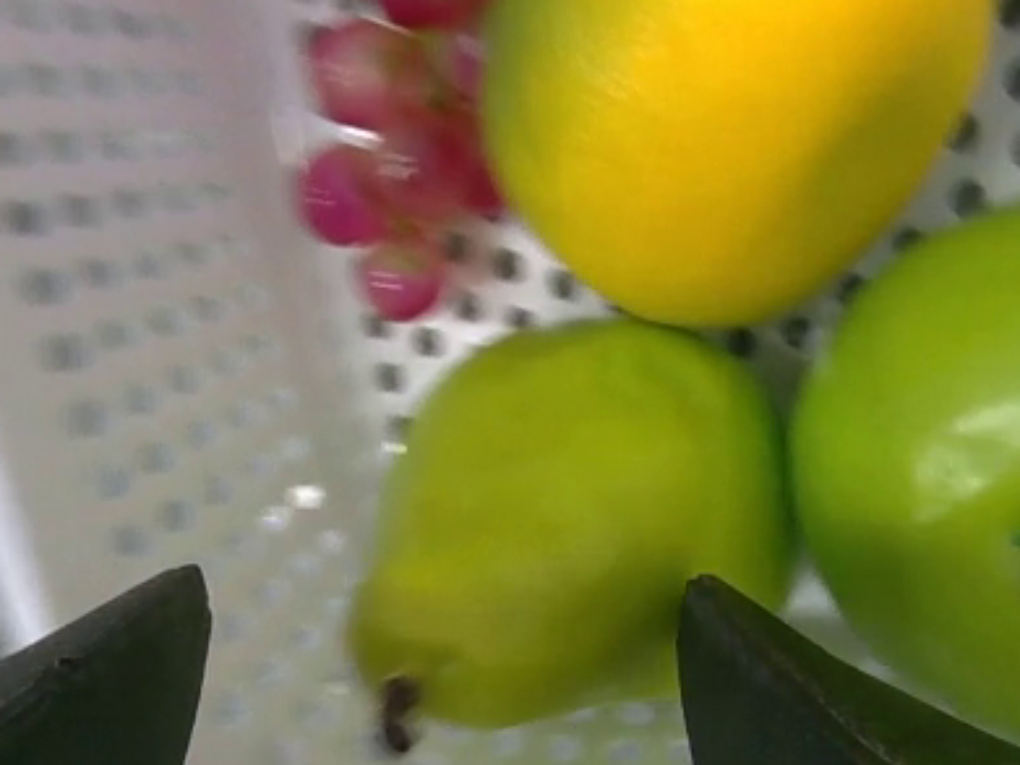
Question: If the image were cropped to keep only x >= width / 2, would the part of the white perforated basket at (157, 379) be cut out? Return JSON.
Answer: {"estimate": "yes"}

Question: If the picture loses rows of pixels from its bottom, does the yellow fruit at (739, 40) outlast the toy fruit at (593, 463)? Return JSON.
Answer: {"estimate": "yes"}

